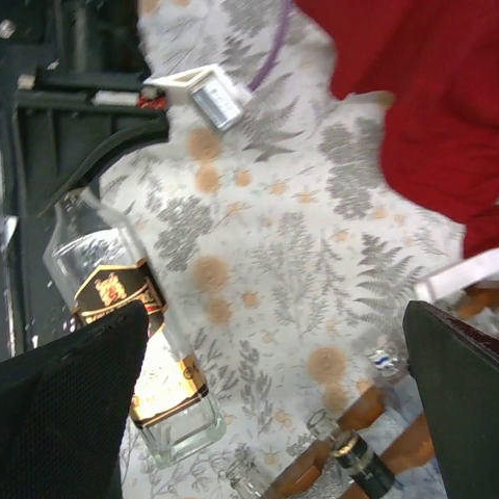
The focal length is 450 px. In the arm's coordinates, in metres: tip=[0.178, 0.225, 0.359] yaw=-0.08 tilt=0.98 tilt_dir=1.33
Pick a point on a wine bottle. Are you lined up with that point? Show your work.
Wine bottle: at (97, 264)
Where the gripper would land if it went straight down: (208, 298)
Error right in the image ~ -0.090 m
Error up in the image ~ 0.027 m
Image right, in the arm's axes = (cos(yaw), sin(yaw)) = (cos(-0.08), sin(-0.08)) = (0.997, -0.080)
Image up, in the arm's axes = (-sin(yaw), cos(yaw)) = (0.080, 0.997)
Move = error right * image right + error up * image up = -0.090 * (0.997, -0.080) + 0.027 * (0.080, 0.997) = (-0.088, 0.034) m
Goal = tip + move = (0.178, 0.225) + (-0.088, 0.034) = (0.090, 0.259) m
Length of the move = sqrt((-0.088)**2 + 0.034**2) = 0.094 m
Lined up (within 0.02 m)? 0.094 >= 0.02, so no
